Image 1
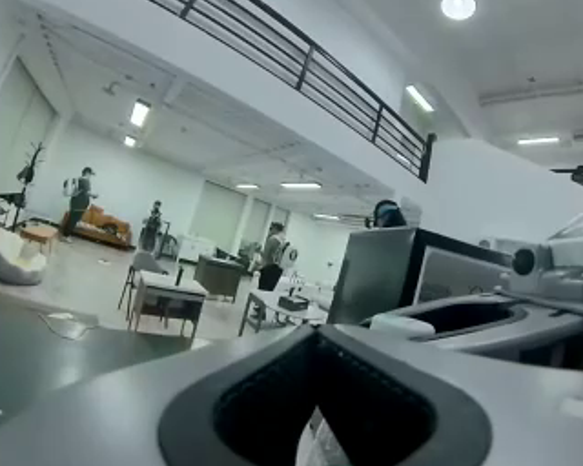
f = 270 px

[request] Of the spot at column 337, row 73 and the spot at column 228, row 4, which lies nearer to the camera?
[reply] The spot at column 228, row 4 is nearer the lens.
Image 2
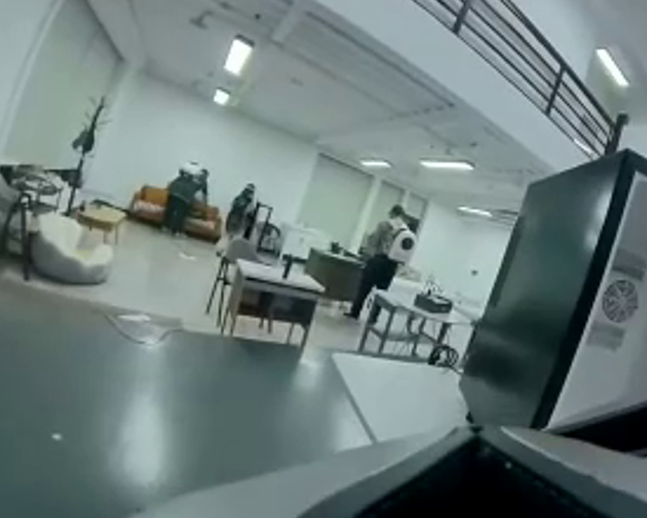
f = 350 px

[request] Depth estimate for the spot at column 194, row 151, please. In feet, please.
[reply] The camera is 21.7 feet from the spot at column 194, row 151.
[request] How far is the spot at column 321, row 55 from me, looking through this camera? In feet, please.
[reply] The depth is 11.5 feet.
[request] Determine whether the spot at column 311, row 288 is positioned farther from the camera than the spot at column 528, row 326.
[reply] yes
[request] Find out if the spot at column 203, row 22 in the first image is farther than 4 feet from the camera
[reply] yes
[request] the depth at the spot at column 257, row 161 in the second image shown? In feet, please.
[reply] Depth: 22.3 feet.
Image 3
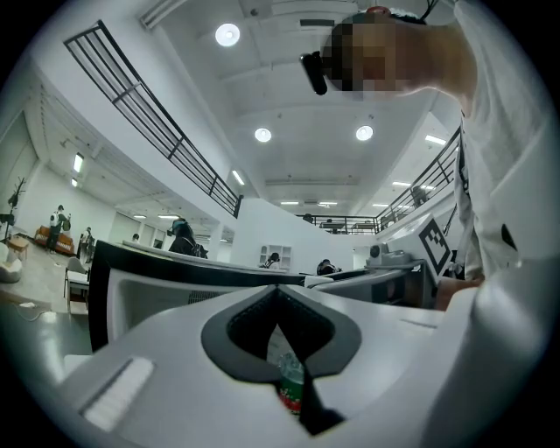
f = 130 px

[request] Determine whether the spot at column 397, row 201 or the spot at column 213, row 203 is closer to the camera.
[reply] That would be the spot at column 213, row 203.
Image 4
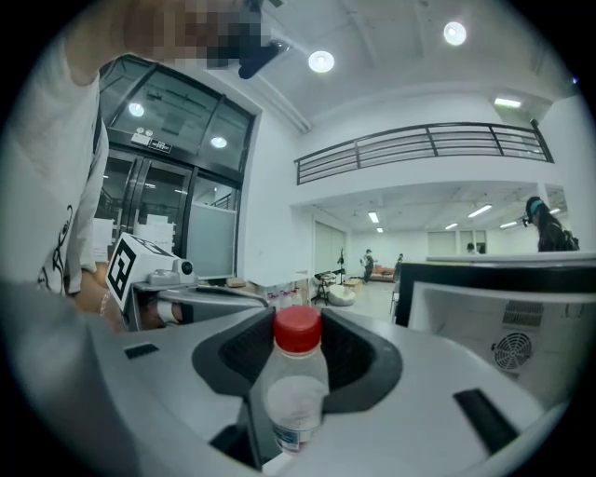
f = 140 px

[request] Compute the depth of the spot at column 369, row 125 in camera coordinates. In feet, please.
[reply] Around 8.1 feet.
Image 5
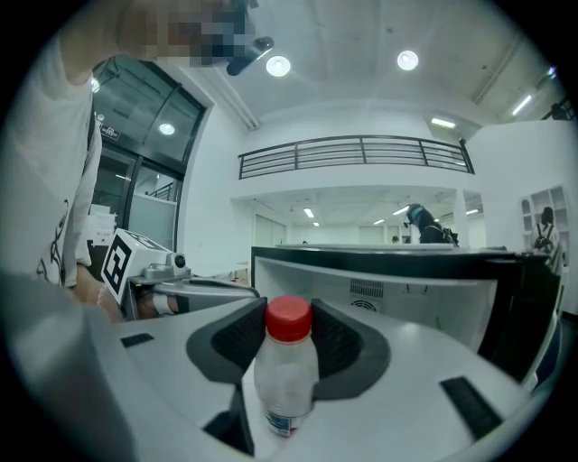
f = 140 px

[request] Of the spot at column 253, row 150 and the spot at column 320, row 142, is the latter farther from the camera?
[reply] no
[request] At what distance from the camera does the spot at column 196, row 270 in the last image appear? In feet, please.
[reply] 6.8 feet, roughly.
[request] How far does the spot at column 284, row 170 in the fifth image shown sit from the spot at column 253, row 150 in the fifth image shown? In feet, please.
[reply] Just about 4.5 feet.
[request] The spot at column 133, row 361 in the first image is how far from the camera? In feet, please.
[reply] Close to 6.2 feet.
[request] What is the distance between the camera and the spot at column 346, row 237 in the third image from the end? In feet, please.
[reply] 13.1 feet.
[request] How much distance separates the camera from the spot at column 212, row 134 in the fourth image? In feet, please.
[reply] I'd say 6.6 feet.
